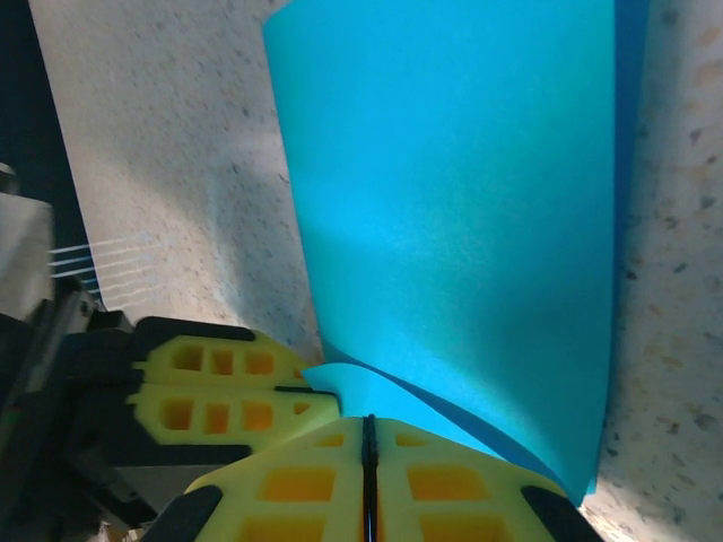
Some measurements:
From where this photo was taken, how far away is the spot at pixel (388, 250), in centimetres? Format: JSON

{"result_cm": 11.5}

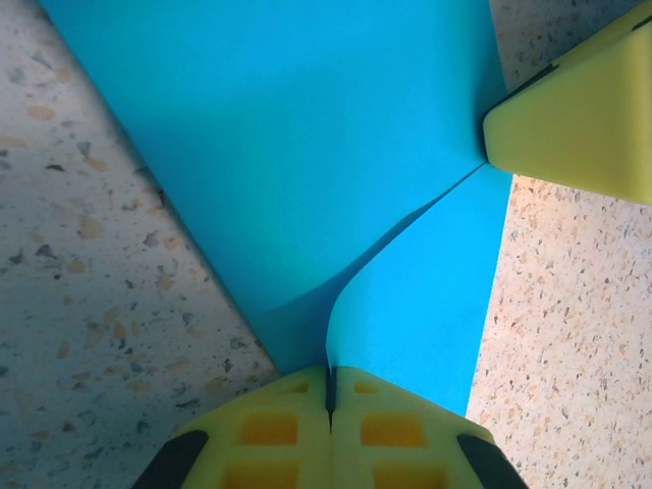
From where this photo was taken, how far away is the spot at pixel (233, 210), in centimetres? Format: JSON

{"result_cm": 7.9}

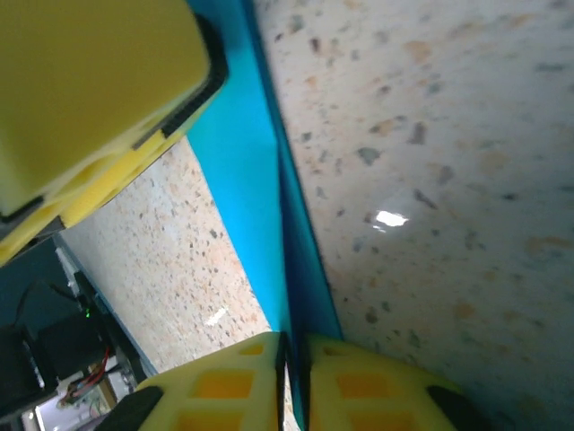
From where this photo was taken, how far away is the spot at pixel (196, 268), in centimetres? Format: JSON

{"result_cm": 14.0}

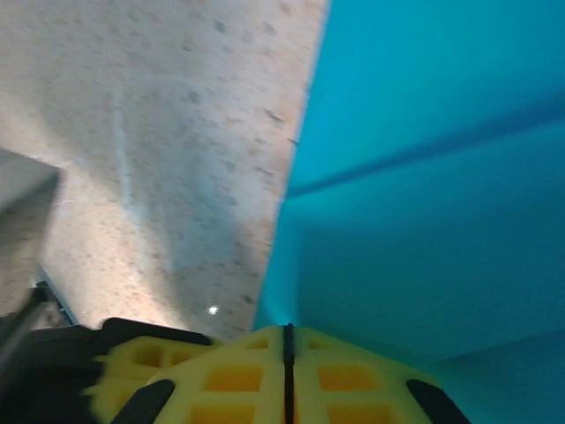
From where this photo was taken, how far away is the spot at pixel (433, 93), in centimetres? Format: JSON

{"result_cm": 6.5}

